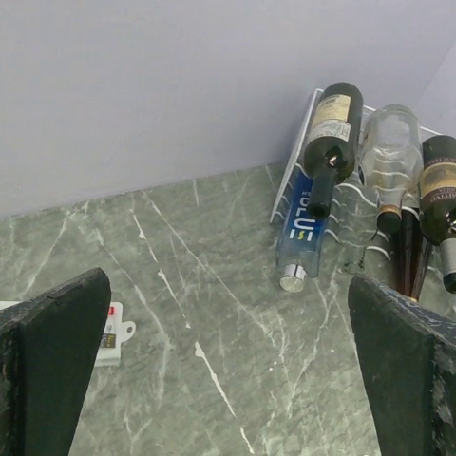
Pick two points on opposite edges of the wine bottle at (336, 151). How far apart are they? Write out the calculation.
Physical size ≈ 6.7 cm
Endpoints: (306, 147), (355, 154)
Size in the image = sqrt((355 - 306)^2 + (154 - 147)^2) = 49 px
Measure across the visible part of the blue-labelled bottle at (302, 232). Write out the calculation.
Physical size ≈ 5.6 cm
Endpoints: (282, 229), (322, 235)
Size in the image = sqrt((322 - 282)^2 + (235 - 229)^2) = 40 px
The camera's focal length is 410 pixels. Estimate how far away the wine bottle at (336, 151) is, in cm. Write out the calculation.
Distance = focal length * physical size / size in the image = 410 * 6.7 / 49 = 56.1 cm
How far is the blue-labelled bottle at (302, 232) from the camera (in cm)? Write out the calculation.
Distance = focal length * physical size / size in the image = 410 * 5.6 / 40 = 57.4 cm
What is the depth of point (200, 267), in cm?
58.4
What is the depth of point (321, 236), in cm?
58.2
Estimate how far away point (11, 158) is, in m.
0.514
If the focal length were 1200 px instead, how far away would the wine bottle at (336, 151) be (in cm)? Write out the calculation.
Distance = focal length * physical size / size in the image = 1200 * 6.7 / 49 = 164.1 cm
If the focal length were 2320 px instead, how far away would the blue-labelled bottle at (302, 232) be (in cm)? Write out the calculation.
Distance = focal length * physical size / size in the image = 2320 * 5.6 / 40 = 324.8 cm
